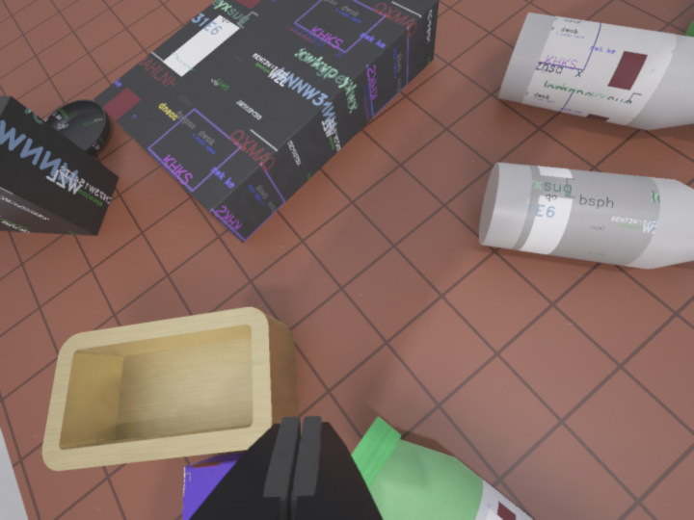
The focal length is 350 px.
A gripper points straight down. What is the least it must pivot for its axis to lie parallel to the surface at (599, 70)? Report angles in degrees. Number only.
43
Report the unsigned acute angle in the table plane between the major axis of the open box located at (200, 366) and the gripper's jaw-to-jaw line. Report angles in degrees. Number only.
5
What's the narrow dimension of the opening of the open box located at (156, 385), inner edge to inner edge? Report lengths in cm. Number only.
4.5
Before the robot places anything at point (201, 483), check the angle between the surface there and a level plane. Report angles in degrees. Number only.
0
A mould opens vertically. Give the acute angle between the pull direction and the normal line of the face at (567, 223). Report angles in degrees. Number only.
42
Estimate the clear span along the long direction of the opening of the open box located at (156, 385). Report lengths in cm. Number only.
9.3
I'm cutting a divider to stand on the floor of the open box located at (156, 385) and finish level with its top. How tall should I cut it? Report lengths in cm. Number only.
3.4
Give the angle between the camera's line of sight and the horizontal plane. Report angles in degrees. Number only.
68
